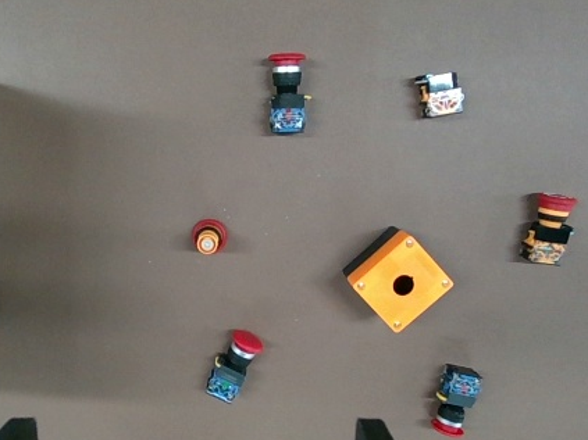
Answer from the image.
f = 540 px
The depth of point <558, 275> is 25.1 inches.
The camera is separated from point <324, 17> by 22.3 inches.
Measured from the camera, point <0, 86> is 21.4 inches away.
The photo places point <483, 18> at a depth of 23.0 inches.
